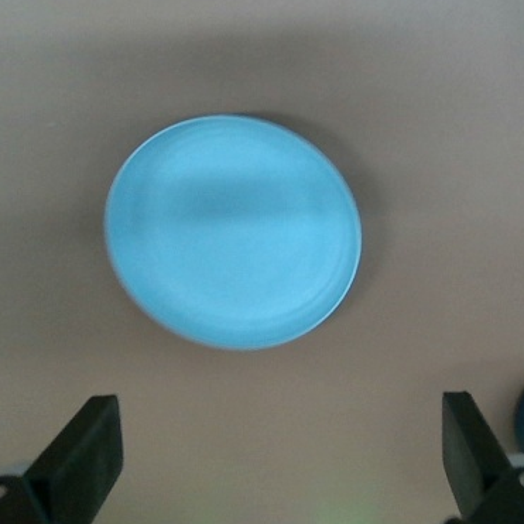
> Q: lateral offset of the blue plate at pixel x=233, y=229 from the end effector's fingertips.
5.6 centimeters to the left.
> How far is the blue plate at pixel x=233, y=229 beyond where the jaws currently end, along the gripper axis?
28.2 centimeters.
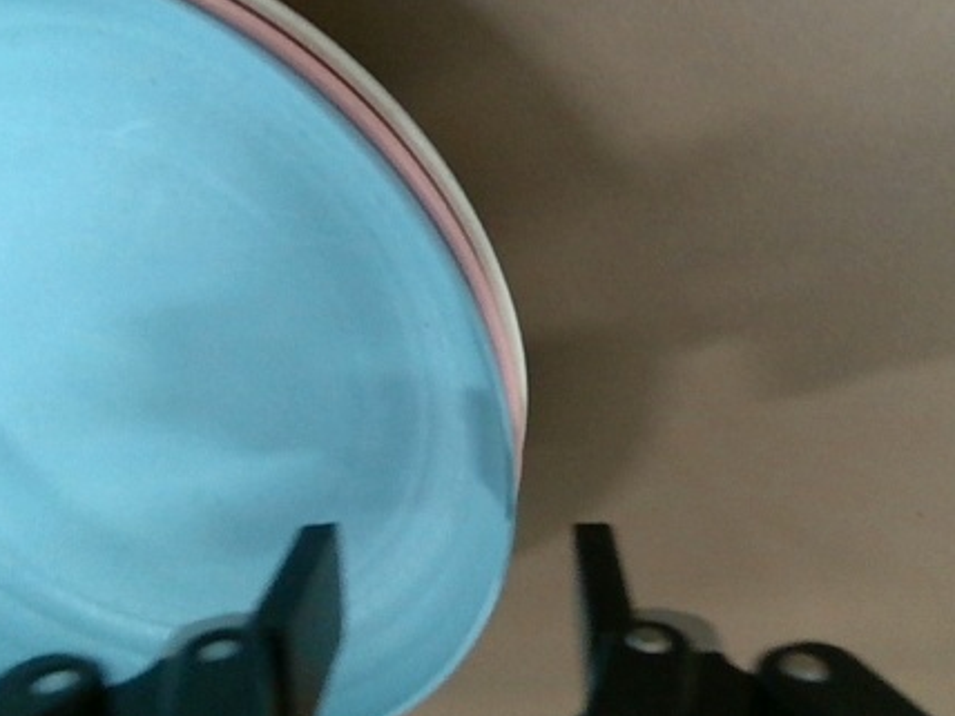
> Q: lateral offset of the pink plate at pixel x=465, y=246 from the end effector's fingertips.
0.2 centimeters to the right.
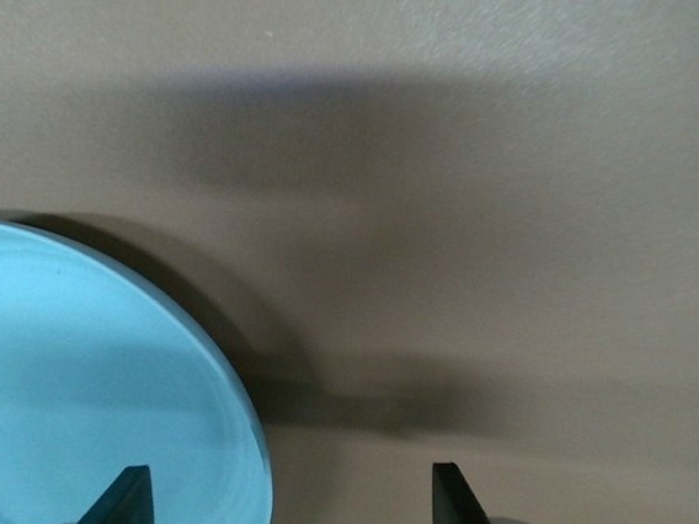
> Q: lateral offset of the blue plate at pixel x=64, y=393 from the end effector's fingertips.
10.2 centimeters to the left.
